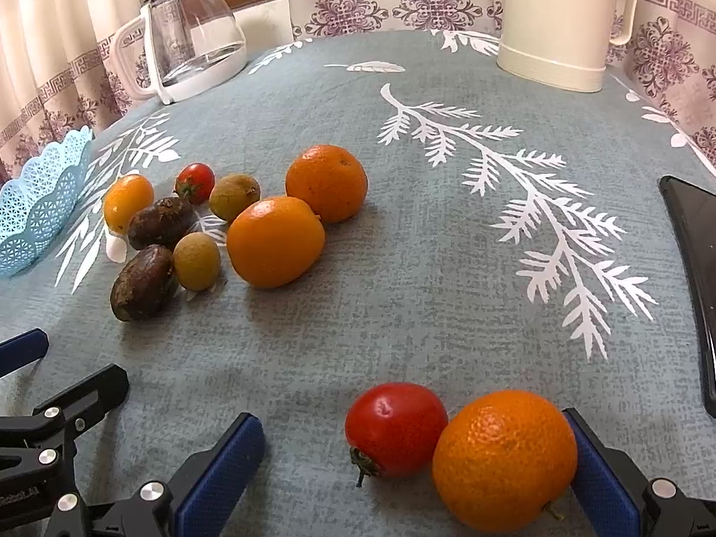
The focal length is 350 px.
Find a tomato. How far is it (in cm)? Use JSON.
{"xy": [396, 428], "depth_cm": 9.0}
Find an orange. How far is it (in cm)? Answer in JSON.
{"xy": [505, 459], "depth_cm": 7.3}
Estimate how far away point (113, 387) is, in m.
0.109
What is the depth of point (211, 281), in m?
0.146
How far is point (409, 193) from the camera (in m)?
0.175
